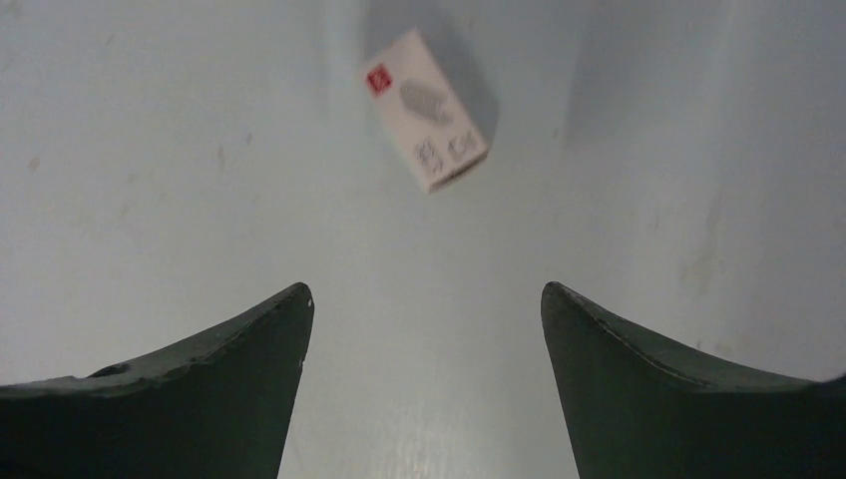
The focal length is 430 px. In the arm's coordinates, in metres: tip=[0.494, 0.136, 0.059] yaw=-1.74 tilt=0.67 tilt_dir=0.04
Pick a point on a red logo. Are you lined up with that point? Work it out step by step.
Red logo: pixel (380, 80)
Going straight down, the gripper lands at: (443, 253)
Error right in the image ≈ -0.023 m
Error up in the image ≈ 0.074 m
Image right, in the arm's axes = (cos(yaw), sin(yaw)) = (cos(-1.74), sin(-1.74)) = (-0.168, -0.986)
Image up, in the arm's axes = (-sin(yaw), cos(yaw)) = (0.986, -0.168)
Move = error right × image right + error up × image up = -0.023 × (-0.168, -0.986) + 0.074 × (0.986, -0.168) = (0.077, 0.010) m
Goal = tip + move = (0.494, 0.136) + (0.077, 0.010) = (0.571, 0.146) m
Distance to move = √(0.077² + 0.010²) = 0.078 m
Lined up (within 0.02 m)? 0.078 ≥ 0.02, so no
